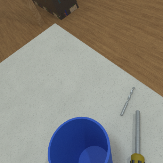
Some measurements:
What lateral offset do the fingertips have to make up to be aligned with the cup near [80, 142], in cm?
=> 1.3 cm to the right
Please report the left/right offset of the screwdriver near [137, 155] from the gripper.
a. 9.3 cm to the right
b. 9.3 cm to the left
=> a
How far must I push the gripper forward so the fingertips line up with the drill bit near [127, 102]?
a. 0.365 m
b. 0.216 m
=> b
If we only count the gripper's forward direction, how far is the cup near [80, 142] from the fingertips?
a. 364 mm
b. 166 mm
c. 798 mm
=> b
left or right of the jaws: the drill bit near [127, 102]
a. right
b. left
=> a
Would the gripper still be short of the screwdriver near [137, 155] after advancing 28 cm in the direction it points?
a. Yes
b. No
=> b
